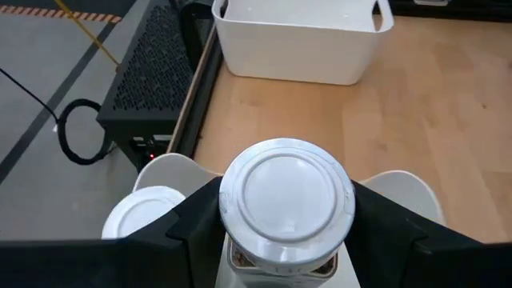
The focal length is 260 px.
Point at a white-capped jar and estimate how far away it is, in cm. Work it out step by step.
Position in the image: (286, 200)
Edges: (238, 156), (335, 253)
Apparent size = √((335 - 238)² + (253 - 156)²) = 137 px
Actual size ≈ 4.4 cm
Distance = focal length · actual size / apparent size = 260 · 4.4 / 137 = 8.4 cm
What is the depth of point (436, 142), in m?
0.284
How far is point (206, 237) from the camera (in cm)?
6.9
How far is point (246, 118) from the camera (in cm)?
30.1
